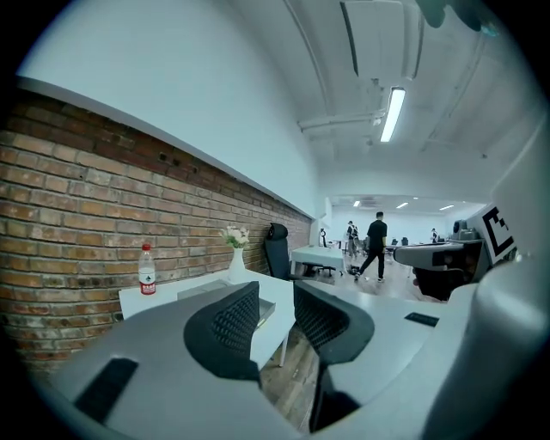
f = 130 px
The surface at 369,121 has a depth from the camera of 1.39 m.
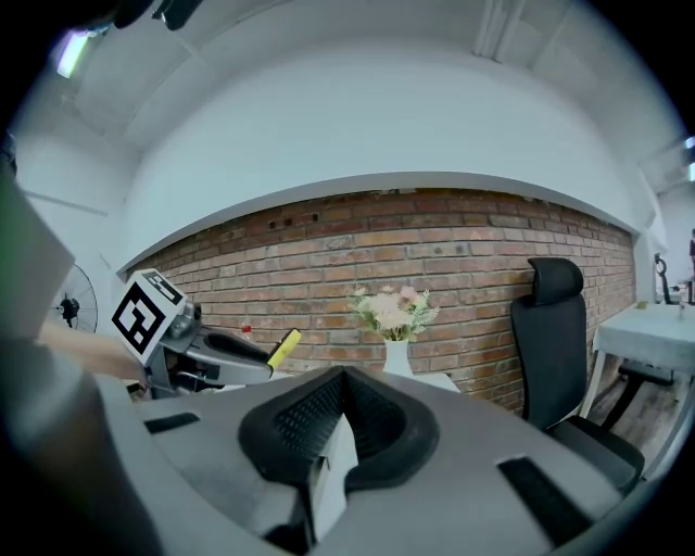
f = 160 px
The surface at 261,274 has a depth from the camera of 0.63 m.
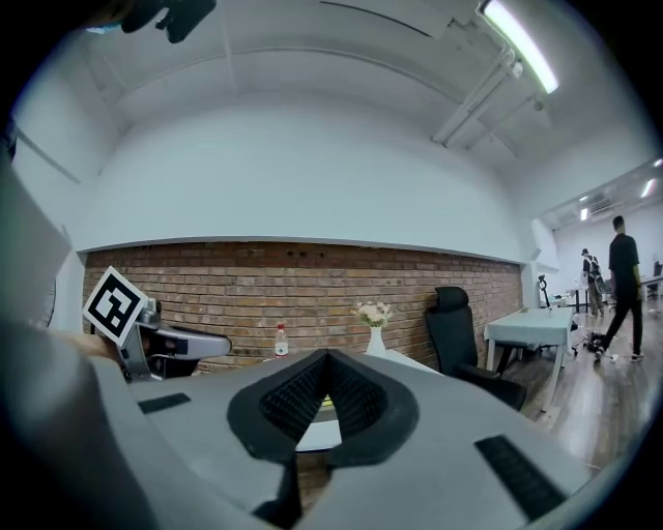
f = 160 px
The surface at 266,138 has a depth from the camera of 0.88 m.
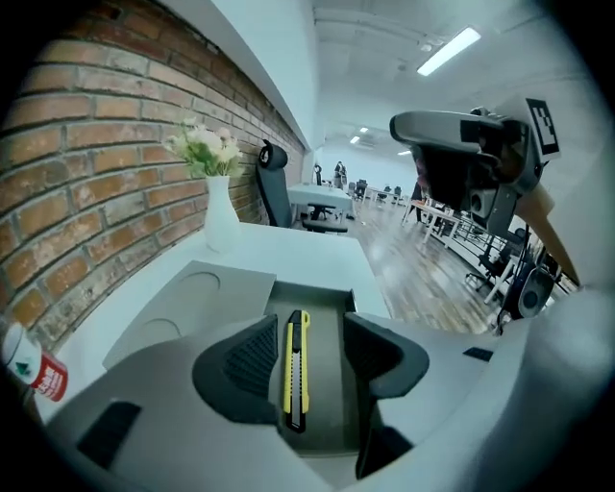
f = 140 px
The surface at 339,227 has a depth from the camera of 0.71 m.
